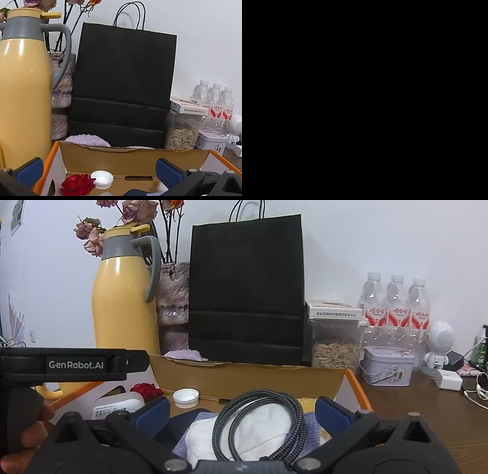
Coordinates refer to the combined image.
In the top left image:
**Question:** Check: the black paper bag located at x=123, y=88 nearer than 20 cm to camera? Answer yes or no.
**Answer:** no

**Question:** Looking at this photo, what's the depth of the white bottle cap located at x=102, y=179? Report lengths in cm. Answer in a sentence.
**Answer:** The camera is separated from the white bottle cap located at x=102, y=179 by 27.1 cm.

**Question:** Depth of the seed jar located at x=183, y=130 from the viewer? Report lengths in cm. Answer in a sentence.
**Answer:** The seed jar located at x=183, y=130 lies at roughly 46.0 cm from the camera.

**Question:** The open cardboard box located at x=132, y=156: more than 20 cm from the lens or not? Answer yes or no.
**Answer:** yes

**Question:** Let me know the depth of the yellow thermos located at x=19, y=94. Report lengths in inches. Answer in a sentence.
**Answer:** The yellow thermos located at x=19, y=94 lies at roughly 9.9 in from the camera.

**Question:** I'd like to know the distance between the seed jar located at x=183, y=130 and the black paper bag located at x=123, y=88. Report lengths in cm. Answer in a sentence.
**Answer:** The seed jar located at x=183, y=130 and the black paper bag located at x=123, y=88 sit about 20.7 cm from each other.

